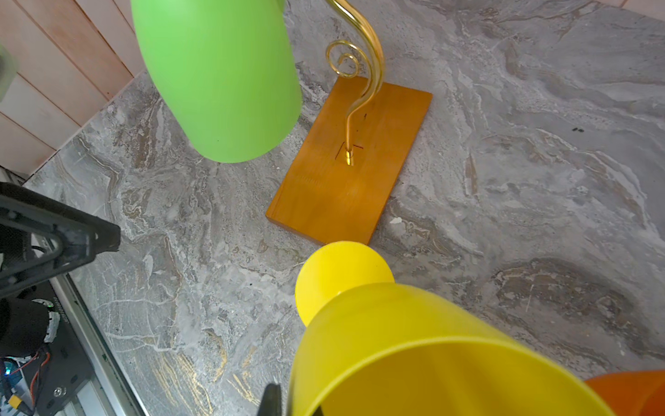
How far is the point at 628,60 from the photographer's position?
0.421 meters

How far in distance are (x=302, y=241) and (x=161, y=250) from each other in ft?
0.616

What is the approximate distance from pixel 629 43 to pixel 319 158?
378 millimetres

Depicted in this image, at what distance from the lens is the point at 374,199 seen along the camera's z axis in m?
0.355

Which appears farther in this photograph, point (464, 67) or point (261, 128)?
point (464, 67)

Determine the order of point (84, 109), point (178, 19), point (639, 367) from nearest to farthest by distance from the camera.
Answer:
point (178, 19), point (639, 367), point (84, 109)

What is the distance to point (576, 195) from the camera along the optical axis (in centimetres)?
36.2

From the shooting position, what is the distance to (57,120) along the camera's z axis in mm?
497

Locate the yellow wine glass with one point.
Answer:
(431, 407)

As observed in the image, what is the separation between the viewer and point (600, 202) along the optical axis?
35.7 cm

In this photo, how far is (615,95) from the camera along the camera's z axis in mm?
404

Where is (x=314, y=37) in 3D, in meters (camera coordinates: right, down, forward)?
(-0.033, -0.246, 0.495)

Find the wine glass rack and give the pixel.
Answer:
(327, 192)

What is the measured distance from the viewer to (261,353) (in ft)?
1.035

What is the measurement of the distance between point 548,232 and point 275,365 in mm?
304

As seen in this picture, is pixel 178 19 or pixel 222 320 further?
pixel 222 320

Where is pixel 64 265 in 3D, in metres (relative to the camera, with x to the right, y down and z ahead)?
(-0.120, 0.024, 0.119)

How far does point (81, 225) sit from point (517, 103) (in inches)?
17.82

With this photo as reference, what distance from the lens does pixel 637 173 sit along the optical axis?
366 millimetres
